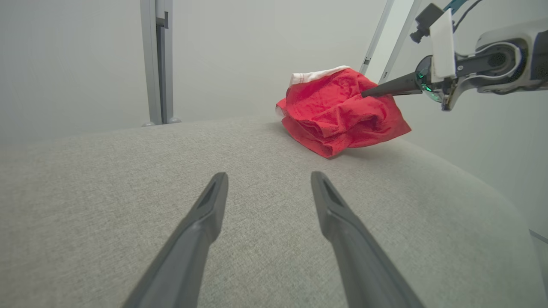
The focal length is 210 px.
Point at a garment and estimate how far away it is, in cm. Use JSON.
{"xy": [338, 113], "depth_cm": 30.5}
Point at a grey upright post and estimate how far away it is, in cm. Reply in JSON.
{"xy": [153, 60], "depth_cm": 49.3}
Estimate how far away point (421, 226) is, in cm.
21.6
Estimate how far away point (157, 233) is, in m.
0.143
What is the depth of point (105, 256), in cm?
12.3
